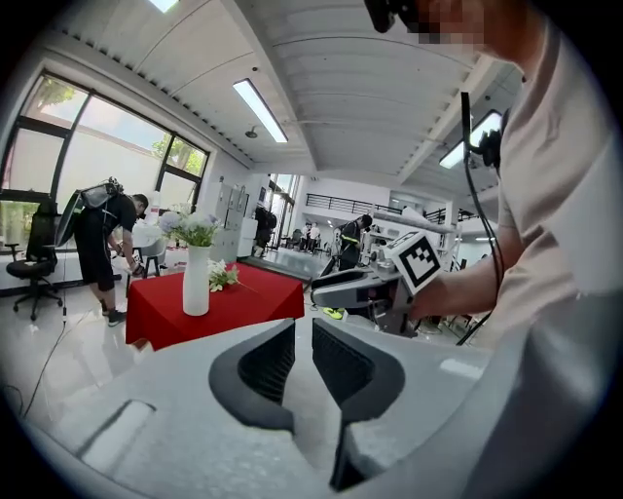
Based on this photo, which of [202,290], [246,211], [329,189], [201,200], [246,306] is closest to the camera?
[202,290]

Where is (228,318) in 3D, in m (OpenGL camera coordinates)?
(-0.282, -0.251, -0.453)

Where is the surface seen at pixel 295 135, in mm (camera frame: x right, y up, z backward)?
(-237, 2067, -2349)

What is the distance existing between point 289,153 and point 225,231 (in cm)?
228.0

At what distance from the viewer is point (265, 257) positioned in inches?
168.63

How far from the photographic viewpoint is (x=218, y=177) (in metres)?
2.863

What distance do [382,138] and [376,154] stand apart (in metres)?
0.485

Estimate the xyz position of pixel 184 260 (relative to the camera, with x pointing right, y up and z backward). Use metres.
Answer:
(-2.306, -0.253, -2.267)

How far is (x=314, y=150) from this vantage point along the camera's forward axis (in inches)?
105.55

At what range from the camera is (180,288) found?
1.742 feet

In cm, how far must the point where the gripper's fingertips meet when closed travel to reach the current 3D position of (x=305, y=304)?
246.8

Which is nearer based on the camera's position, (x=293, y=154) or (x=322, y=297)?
(x=322, y=297)

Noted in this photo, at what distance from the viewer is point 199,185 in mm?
2697

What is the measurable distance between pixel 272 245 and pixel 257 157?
9.720ft

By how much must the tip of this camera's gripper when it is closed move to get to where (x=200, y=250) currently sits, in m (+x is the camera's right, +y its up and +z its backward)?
(-0.353, 0.041, -0.298)

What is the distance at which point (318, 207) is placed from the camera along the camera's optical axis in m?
5.707

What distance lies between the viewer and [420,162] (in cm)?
193.7

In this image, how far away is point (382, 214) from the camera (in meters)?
2.942

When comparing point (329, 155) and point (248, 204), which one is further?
point (248, 204)

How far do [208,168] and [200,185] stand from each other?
437 mm

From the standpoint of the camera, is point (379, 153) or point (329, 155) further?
point (329, 155)

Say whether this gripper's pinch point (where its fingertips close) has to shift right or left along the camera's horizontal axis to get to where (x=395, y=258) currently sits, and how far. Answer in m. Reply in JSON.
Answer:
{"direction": "right", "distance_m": 0.101}

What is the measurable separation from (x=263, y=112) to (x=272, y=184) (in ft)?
10.549

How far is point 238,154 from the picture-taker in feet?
10.102

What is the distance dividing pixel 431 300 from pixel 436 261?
2.72 inches

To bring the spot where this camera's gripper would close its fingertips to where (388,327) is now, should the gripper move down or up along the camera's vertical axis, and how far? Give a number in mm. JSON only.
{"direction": "down", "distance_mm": 72}

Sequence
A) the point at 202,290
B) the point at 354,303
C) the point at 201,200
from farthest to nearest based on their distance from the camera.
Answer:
the point at 201,200 > the point at 202,290 > the point at 354,303
